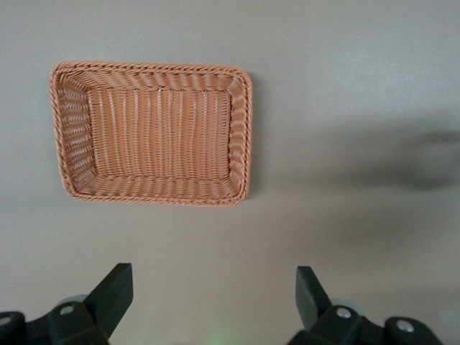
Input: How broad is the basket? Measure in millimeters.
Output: Width-wise, the basket comes in at 244 millimetres.
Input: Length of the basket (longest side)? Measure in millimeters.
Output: The real-world length of the basket comes to approximately 347 millimetres.
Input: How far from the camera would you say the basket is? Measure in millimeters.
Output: The z-distance from the camera to the basket is 547 millimetres.
